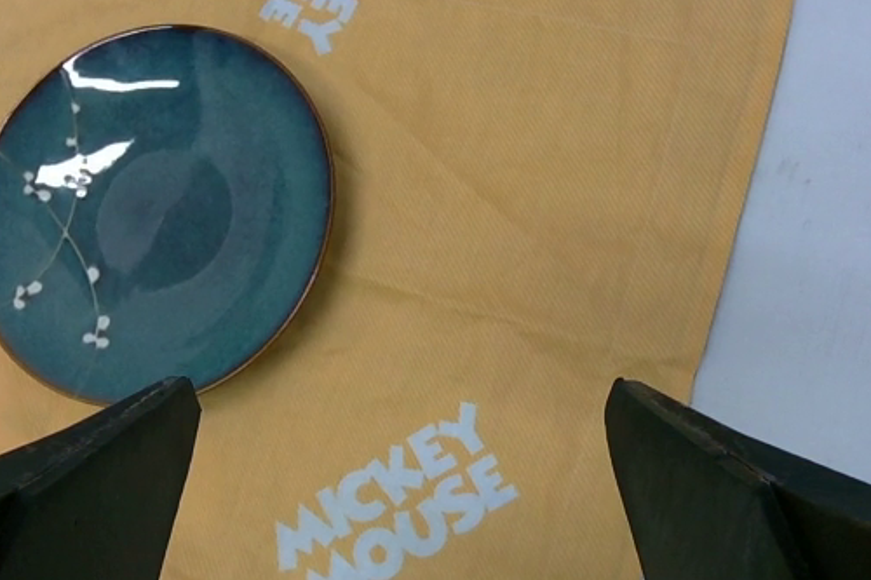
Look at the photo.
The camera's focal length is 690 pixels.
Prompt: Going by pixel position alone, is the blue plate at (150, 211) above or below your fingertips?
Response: Above

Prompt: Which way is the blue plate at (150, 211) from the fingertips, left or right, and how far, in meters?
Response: Left by 0.140 m

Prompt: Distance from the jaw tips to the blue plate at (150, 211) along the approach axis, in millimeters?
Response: 206 mm

